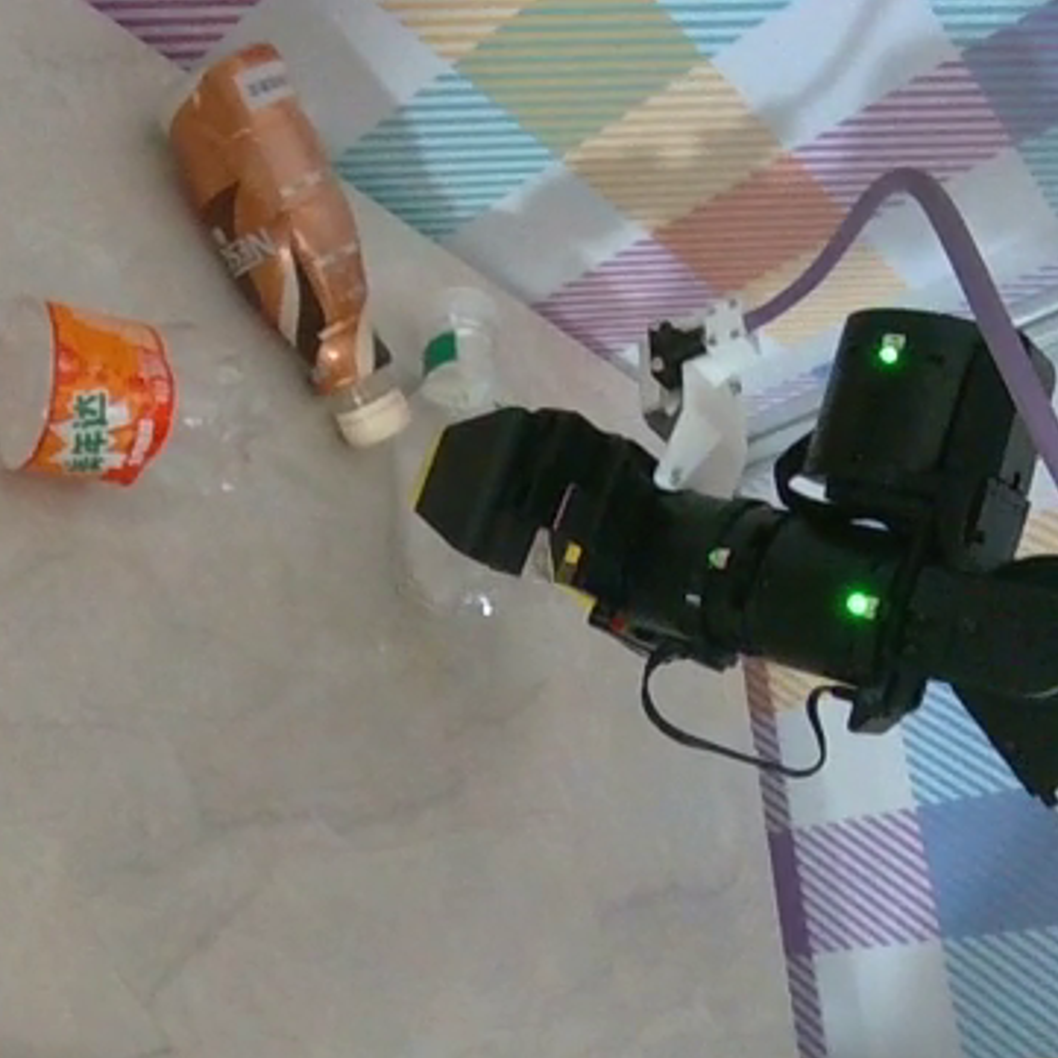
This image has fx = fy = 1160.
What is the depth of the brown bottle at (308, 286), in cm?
46.0
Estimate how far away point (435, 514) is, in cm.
45.5
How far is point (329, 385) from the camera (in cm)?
50.8
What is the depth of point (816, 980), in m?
0.795
